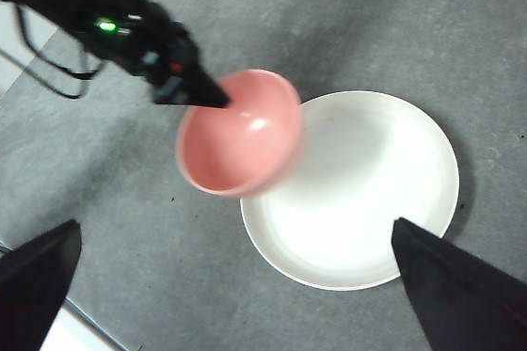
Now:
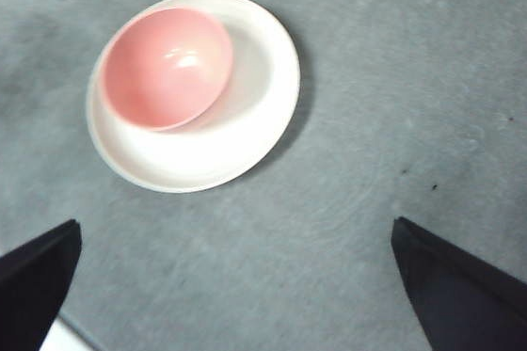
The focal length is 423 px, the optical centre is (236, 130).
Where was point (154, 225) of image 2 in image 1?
[218, 272]
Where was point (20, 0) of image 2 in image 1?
[104, 110]
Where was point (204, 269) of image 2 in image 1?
[263, 306]
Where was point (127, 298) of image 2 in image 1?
[199, 341]
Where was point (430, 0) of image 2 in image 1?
[431, 53]
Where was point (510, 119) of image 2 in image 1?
[521, 136]
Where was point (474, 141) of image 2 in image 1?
[492, 160]
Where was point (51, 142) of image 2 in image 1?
[130, 215]
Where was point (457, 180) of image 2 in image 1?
[483, 196]
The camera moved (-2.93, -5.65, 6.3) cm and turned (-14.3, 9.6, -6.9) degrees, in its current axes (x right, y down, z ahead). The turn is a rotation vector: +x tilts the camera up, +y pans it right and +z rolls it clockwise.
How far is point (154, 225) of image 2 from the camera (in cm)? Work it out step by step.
In image 1: (218, 272)
Lens distortion: small
With the camera's turn undone = (218, 272) rotated by (14.3, -9.6, 6.9) degrees = (138, 156)
Disparity in y = 156 − 225 = -69 px
Pixels from centre = 156 − 130 = 26 px
Depth = (focal length × move down − pixels from centre × move ahead) / disparity = (423 × (-5.65) − 26 × 6.3) / (-69) = (-2389.95 − 163.8) / (-69) = -2553.75 / (-69) = 37.0 cm
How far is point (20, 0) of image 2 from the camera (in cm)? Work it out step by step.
In image 1: (104, 110)
Lens distortion: small
With the camera's turn undone = (104, 110) rotated by (14.3, -9.6, 6.9) degrees = (22, -28)
Disparity in y = -28 − 0 = -28 px
Pixels from centre = -28 − 130 = -158 px
Depth = (focal length × move down − pixels from centre × move ahead) / disparity = (423 × (-5.65) − (-158) × 6.3) / (-28) = (-2389.95 − (-995.4)) / (-28) = -1394.55 / (-28) = 49.8 cm
